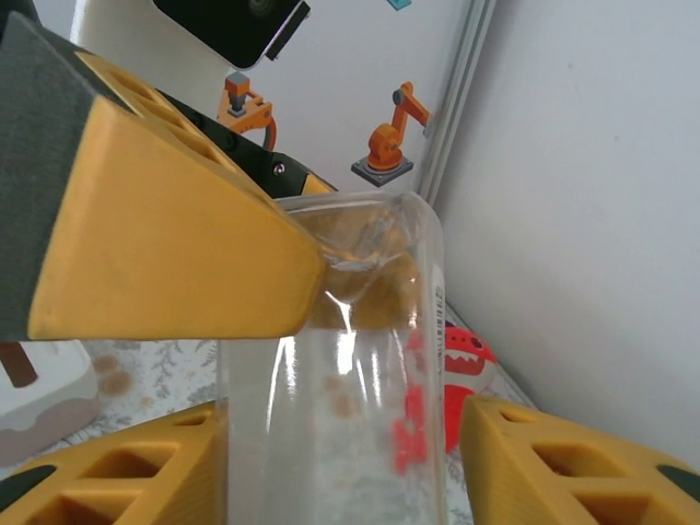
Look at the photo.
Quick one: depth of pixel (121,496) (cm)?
I'd say 5.8 centimeters.
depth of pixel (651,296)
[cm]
52.7 centimeters or so.
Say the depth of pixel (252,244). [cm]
It's 6.3 centimeters away.
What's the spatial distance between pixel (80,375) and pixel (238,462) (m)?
0.504 meters
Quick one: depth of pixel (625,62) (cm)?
Its depth is about 52.8 centimeters.
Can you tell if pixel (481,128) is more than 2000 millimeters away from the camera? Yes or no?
no
